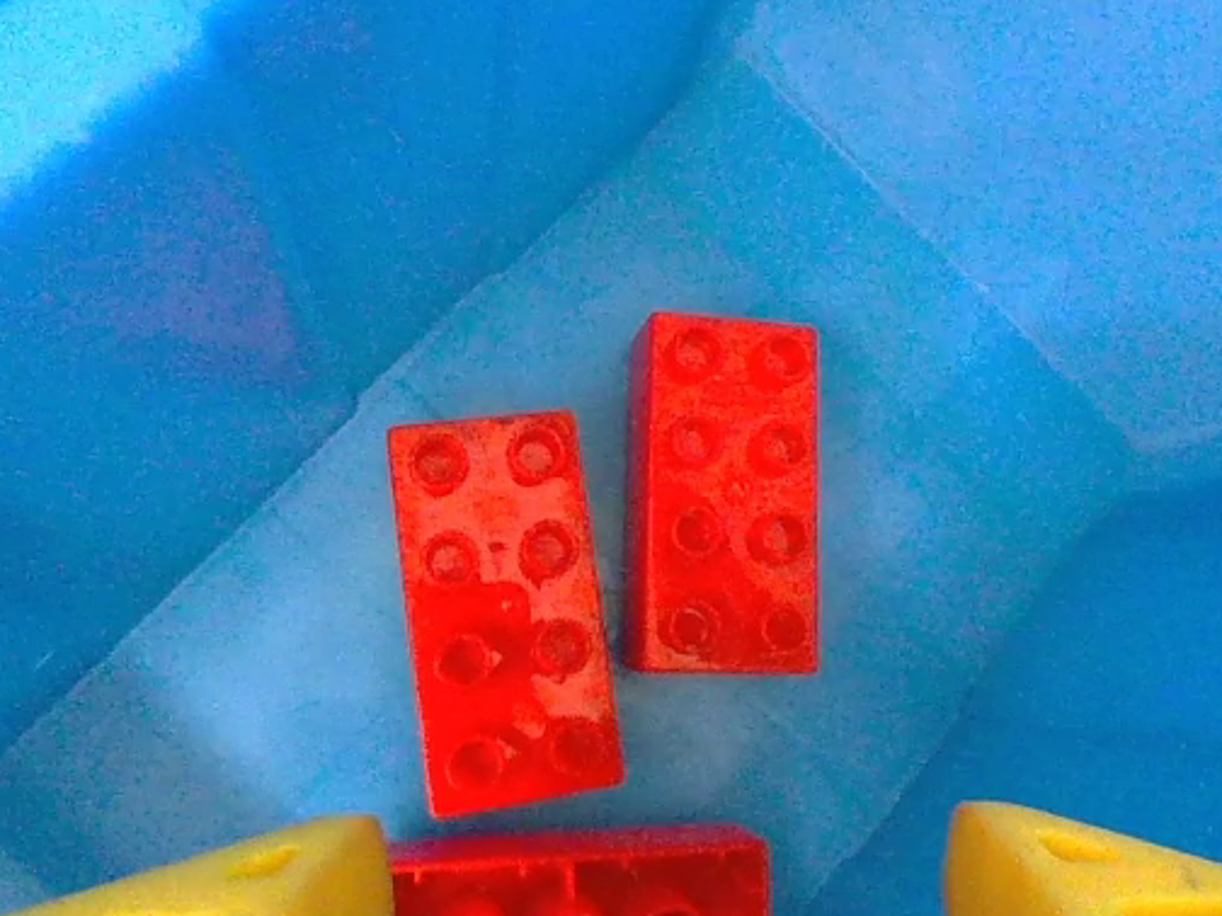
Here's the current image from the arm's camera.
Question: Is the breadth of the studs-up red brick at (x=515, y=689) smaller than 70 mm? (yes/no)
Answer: yes

